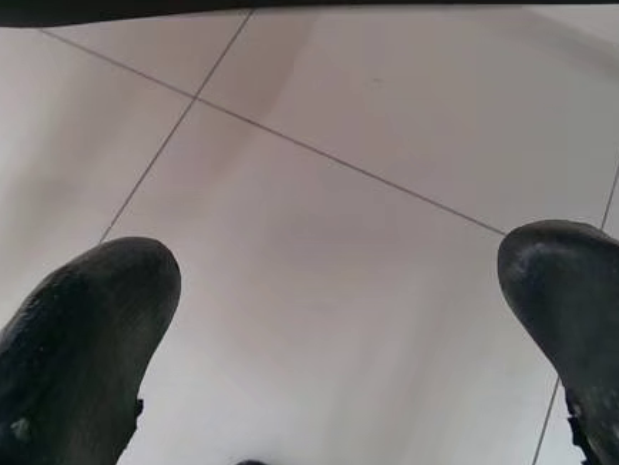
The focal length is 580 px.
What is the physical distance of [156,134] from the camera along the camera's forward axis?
0.818 m

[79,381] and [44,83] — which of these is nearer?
[79,381]

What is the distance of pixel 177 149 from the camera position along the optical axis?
81.1 centimetres

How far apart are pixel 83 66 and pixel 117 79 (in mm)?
60

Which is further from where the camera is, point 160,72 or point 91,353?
point 160,72

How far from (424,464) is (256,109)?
1.679ft

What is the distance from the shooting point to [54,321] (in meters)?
0.069

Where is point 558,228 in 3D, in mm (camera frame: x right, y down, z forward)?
(41, -1, 97)

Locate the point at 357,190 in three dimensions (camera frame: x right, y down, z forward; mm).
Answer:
(64, -59, 803)

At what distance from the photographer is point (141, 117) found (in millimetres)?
829

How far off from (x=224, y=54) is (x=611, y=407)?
860mm

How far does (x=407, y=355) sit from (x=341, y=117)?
0.347 metres

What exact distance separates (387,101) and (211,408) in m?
0.490

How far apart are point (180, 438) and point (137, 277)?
62.3 centimetres

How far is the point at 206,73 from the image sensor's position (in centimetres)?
85.4

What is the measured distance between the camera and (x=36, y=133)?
81.4 cm

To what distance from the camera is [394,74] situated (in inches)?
34.55

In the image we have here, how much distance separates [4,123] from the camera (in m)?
0.818

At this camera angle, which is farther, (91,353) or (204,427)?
(204,427)

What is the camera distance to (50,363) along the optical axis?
2.52 inches

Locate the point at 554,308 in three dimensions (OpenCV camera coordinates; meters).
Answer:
(0.037, 0.011, 0.090)
